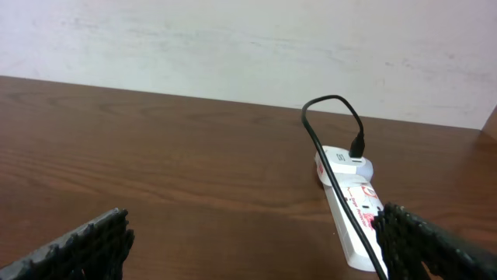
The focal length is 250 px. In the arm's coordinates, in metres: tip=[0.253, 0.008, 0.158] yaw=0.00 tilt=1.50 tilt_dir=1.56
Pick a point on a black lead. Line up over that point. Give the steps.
Black lead: at (357, 144)
Where the gripper would land: below the picture
Error right in the picture ≈ 0.159 m
Error up in the picture ≈ 0.235 m
Picture right, in the arm's axes = (cos(yaw), sin(yaw)) = (cos(0.00), sin(0.00)) = (1.000, 0.000)
Picture up, in the arm's axes = (-sin(yaw), cos(yaw)) = (0.000, 1.000)
Move = error right * picture right + error up * picture up = 0.159 * (1.000, 0.000) + 0.235 * (0.000, 1.000) = (0.159, 0.235) m
Goal = tip + move = (0.253, 0.008) + (0.159, 0.235) = (0.412, 0.243) m
Length of the move = sqrt(0.159^2 + 0.235^2) = 0.284 m
Already lined up (within 0.02 m)? 0.284 >= 0.02, so no
